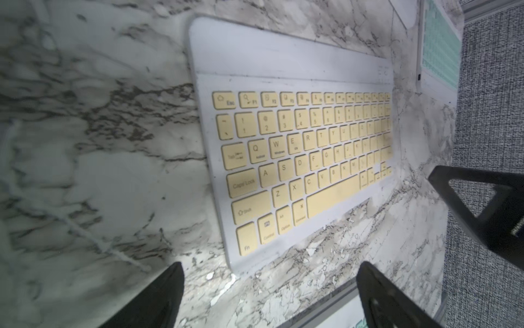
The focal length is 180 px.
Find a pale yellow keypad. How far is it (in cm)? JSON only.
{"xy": [224, 101], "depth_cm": 11.1}
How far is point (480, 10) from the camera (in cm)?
45.5
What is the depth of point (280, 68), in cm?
13.5
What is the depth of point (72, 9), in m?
0.073
